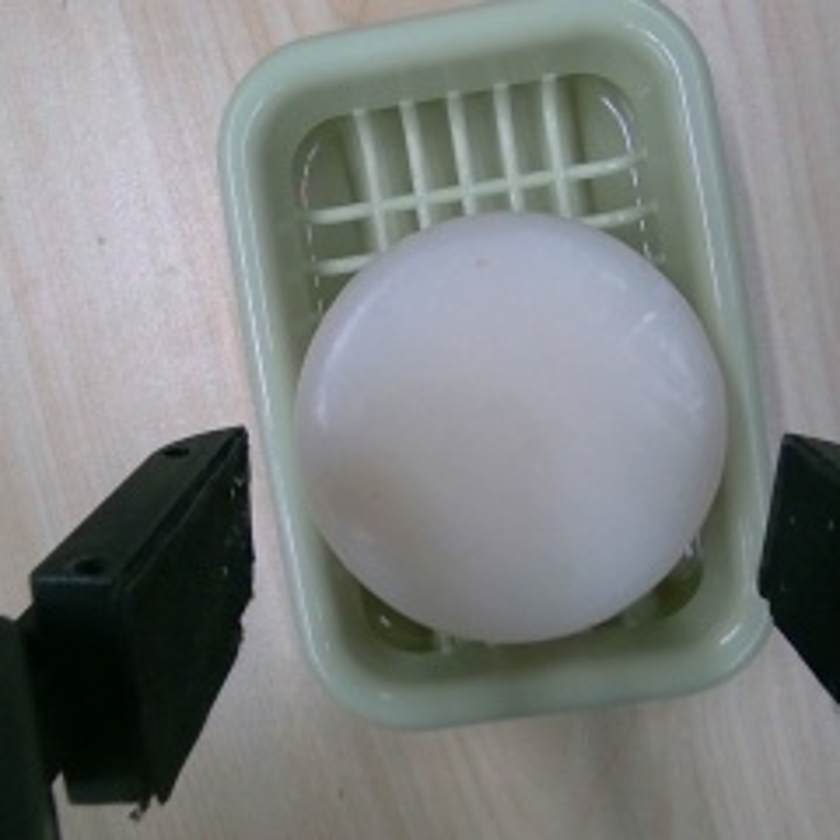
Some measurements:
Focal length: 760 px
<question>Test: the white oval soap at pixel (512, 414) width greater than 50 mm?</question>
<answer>Yes</answer>
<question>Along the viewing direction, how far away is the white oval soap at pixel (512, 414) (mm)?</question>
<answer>110 mm</answer>
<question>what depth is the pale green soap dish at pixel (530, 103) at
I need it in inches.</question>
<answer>5.5 in</answer>
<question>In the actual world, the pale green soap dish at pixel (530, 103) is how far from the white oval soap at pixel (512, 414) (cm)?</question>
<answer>6.6 cm</answer>
